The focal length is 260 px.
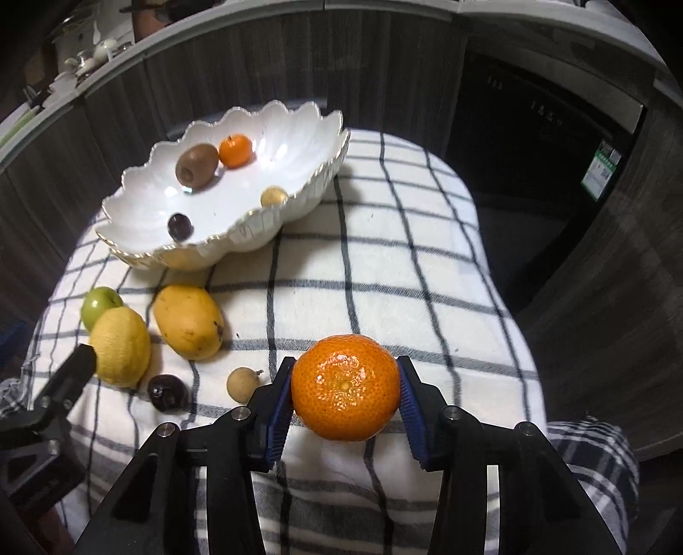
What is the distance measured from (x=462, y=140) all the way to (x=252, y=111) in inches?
26.24

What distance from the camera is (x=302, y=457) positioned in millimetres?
132

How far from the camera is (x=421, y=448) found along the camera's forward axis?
0.217 ft

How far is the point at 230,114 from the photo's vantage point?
0.29 meters

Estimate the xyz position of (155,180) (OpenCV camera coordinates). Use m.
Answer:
(-0.253, -0.150, 0.257)

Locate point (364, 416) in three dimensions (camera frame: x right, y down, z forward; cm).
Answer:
(0.6, 4.3, 8.5)

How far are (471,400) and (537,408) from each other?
0.195 ft

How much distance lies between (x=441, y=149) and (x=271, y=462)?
971 mm

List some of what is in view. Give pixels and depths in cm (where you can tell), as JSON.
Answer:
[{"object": "small tan longan", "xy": [242, 384], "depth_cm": 14.4}, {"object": "lemon", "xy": [121, 346]}, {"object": "kiwi", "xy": [197, 165], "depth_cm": 24.6}, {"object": "green apple", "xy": [100, 301]}, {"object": "mandarin", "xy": [346, 387], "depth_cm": 8.9}, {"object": "checked cloth", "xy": [384, 265], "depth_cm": 21.5}]

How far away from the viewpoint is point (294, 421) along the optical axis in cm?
14.7

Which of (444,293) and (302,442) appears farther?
(444,293)

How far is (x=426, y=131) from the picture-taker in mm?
726

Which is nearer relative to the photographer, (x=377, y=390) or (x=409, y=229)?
(x=377, y=390)

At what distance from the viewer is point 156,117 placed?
1.912 feet

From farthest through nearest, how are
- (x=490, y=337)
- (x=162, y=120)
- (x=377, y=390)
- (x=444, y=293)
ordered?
(x=162, y=120)
(x=444, y=293)
(x=490, y=337)
(x=377, y=390)

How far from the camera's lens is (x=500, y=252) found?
0.59 metres

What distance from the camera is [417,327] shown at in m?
0.18

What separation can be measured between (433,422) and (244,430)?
0.06 meters
